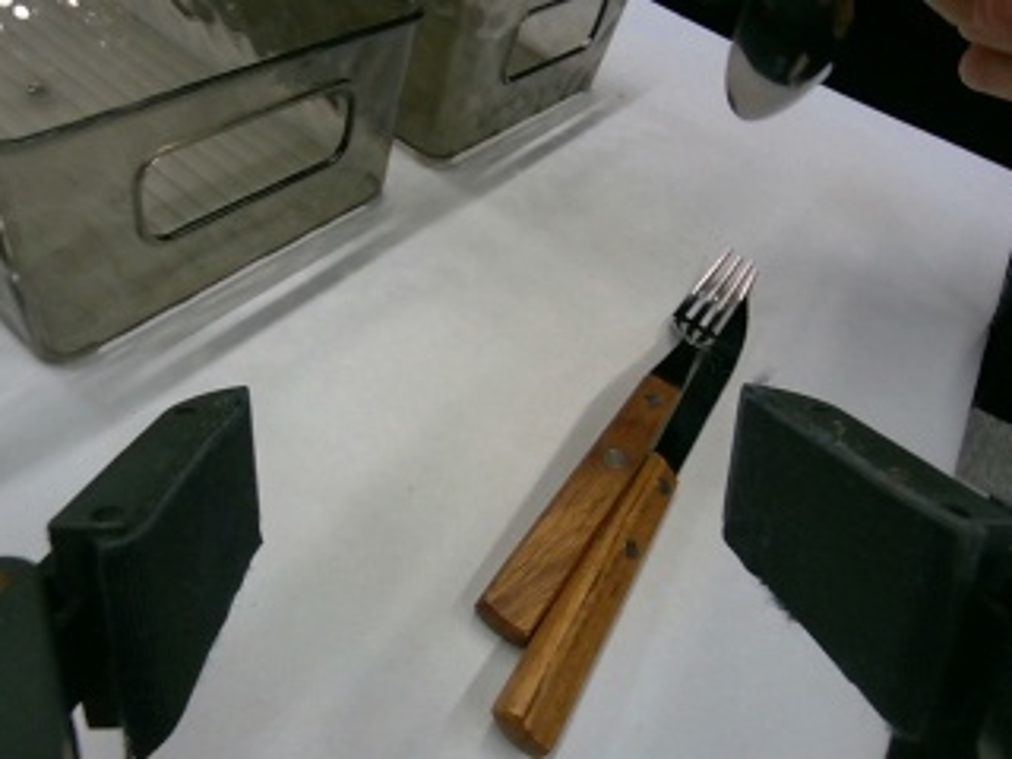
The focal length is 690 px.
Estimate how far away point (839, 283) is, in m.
0.321
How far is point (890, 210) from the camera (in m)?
0.376
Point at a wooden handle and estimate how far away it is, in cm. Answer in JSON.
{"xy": [536, 703], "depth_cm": 15.7}
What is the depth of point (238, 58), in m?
0.312
